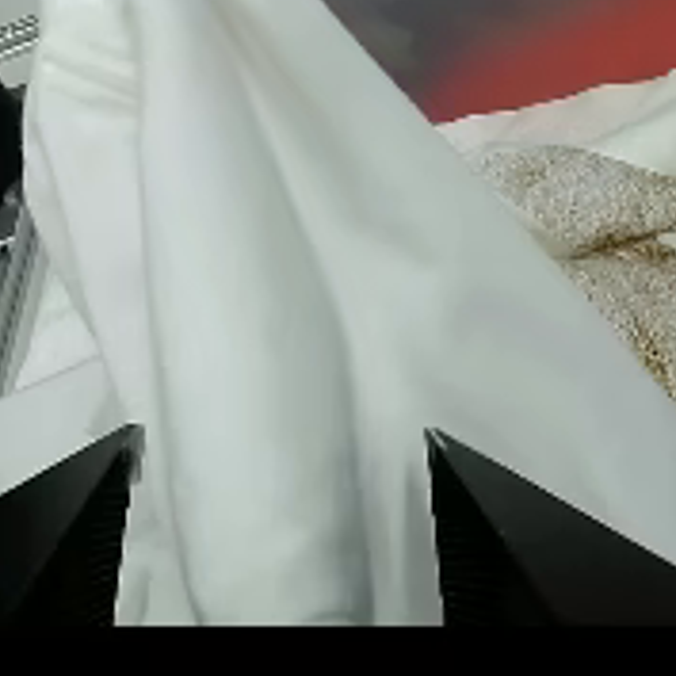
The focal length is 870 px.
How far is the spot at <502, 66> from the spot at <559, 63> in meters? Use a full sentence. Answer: Measured point to point, the spot at <502, 66> and the spot at <559, 63> are 0.033 m apart.
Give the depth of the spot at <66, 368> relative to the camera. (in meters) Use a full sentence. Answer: The spot at <66, 368> is at a depth of 0.464 m.
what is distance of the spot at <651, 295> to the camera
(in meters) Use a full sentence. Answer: Looking through the camera, the spot at <651, 295> is about 0.269 m away.
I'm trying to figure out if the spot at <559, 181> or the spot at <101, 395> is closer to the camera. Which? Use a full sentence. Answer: Checking the spot at <559, 181> against the spot at <101, 395>, the one with less depth is the spot at <559, 181>.
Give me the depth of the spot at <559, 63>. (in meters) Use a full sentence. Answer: The spot at <559, 63> has a depth from the camera of 0.509 m.
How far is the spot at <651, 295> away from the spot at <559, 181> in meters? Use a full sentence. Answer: Measured in 3D, the distance from the spot at <651, 295> to the spot at <559, 181> is 0.059 m.
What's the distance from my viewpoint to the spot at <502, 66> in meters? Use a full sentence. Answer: The camera sees the spot at <502, 66> at a depth of 0.524 m.
